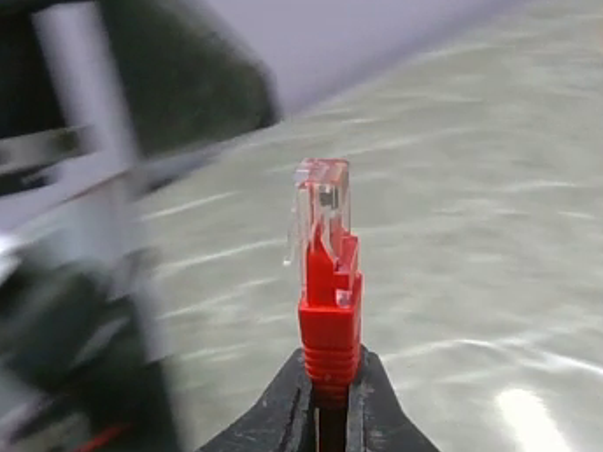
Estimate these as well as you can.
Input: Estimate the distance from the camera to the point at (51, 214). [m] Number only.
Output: 0.762
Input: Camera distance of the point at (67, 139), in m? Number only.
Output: 0.222
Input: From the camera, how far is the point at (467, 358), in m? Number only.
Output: 0.466
